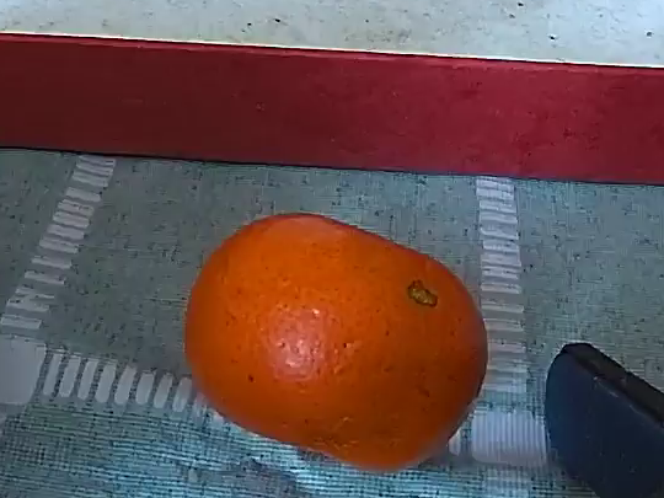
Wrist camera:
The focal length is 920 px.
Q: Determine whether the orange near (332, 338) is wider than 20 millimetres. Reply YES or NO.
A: YES
